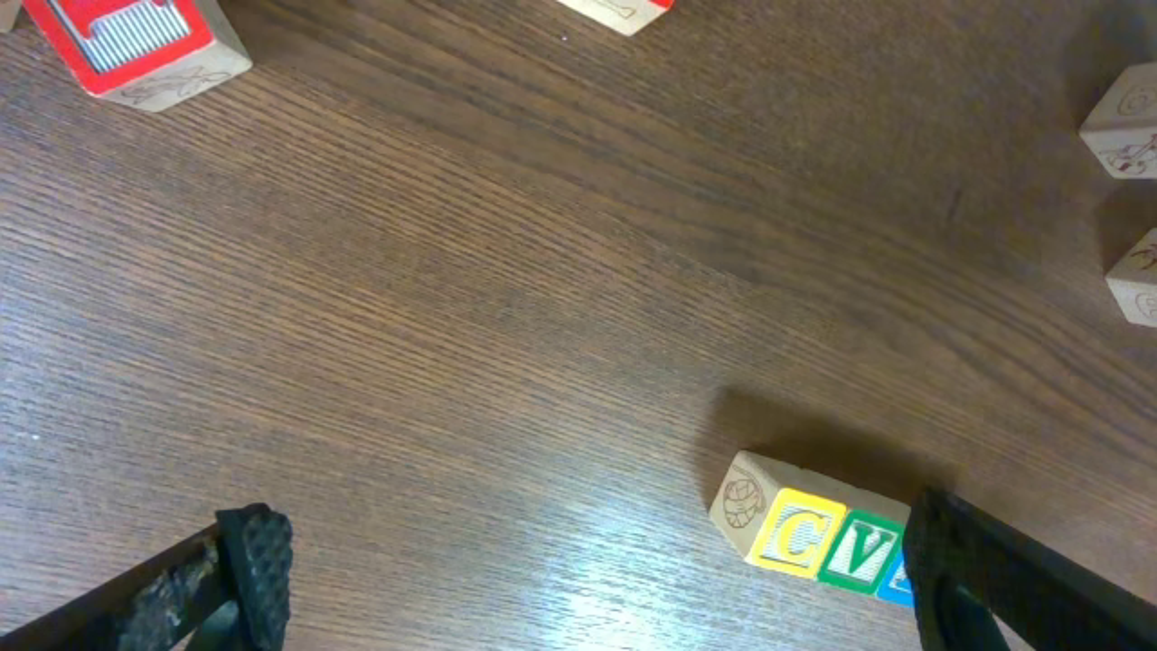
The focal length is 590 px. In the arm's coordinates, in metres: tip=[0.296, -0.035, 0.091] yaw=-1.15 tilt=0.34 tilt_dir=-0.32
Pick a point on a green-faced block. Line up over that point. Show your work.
Green-faced block: pixel (865, 548)
Where the gripper would land: (504, 364)
Error right in the image ~ 0.125 m
Error up in the image ~ -0.068 m
Image right, in the arm's axes = (cos(yaw), sin(yaw)) = (cos(-1.15), sin(-1.15)) = (0.408, -0.913)
Image up, in the arm's axes = (-sin(yaw), cos(yaw)) = (0.913, 0.408)
Move = error right * image right + error up * image up = 0.125 * (0.408, -0.913) + (-0.068) * (0.913, 0.408) = (-0.011, -0.142) m
Goal = tip + move = (0.296, -0.035) + (-0.011, -0.142) = (0.285, -0.177) m
Length of the move = sqrt((-0.011)**2 + (-0.142)**2) = 0.142 m
Already lined up (within 0.02 m)? 0.142 >= 0.02, so no
